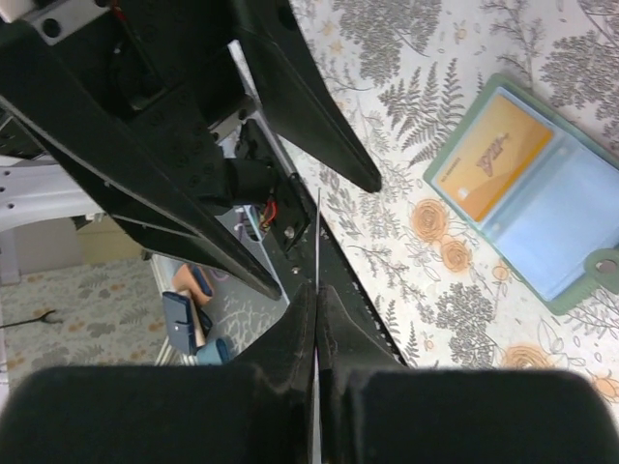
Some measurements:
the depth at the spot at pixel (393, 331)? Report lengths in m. 0.425 m
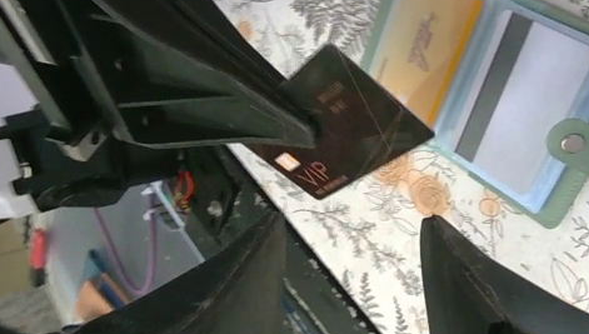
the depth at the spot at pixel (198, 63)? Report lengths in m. 0.203 m
